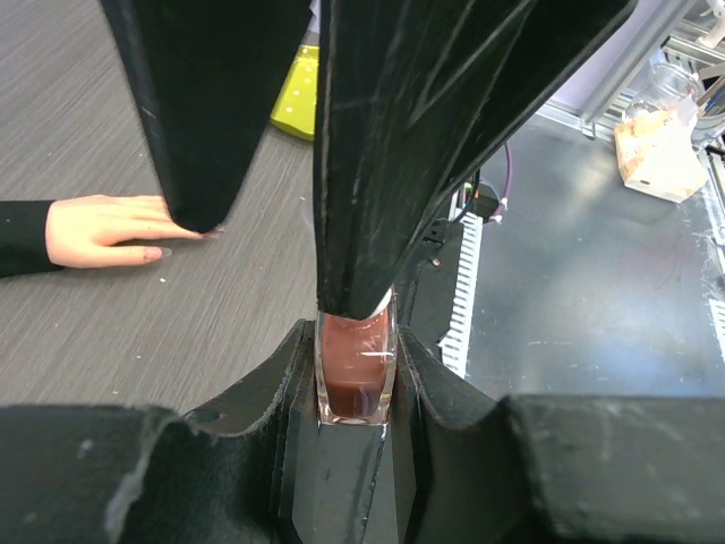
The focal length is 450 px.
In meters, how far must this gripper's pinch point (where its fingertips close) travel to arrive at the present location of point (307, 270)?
0.337

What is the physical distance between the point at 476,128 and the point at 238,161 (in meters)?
0.050

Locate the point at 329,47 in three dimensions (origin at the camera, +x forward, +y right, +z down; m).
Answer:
(0.053, -0.004, -0.027)

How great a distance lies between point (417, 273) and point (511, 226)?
0.559ft

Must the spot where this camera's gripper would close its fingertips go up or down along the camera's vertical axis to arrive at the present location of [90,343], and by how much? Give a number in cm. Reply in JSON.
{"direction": "down", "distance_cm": 4.3}

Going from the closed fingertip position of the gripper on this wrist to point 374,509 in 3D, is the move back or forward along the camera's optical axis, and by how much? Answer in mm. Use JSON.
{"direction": "forward", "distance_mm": 221}

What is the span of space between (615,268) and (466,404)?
612mm

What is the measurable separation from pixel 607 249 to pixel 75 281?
0.643 meters

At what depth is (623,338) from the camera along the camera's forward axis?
536 millimetres

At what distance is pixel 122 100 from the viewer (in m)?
0.547

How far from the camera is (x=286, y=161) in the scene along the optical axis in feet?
1.824

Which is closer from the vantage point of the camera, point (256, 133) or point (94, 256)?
point (256, 133)

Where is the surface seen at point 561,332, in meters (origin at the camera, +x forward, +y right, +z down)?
(0.518, 0.232, 0.068)

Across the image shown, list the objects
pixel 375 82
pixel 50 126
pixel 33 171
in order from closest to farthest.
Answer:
pixel 375 82 → pixel 33 171 → pixel 50 126

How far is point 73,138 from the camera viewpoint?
499 millimetres

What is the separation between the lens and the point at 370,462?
389mm

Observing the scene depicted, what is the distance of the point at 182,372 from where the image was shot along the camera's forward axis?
39.3cm

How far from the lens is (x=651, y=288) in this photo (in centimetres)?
59.5

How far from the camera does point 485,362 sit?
18.62 inches

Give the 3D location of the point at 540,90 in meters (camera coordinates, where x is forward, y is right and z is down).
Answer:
(0.078, 0.031, -0.032)

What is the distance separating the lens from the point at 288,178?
0.542m

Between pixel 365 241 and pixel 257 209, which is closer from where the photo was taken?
pixel 365 241

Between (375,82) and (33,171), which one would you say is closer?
(375,82)

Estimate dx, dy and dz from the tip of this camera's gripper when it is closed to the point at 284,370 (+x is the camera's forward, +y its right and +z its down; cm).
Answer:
(-4.9, -1.4, 0.3)

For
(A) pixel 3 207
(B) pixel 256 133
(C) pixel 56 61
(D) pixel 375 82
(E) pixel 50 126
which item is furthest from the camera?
(C) pixel 56 61

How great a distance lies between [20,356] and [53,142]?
0.254 metres

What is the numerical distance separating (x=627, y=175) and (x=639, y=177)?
18mm
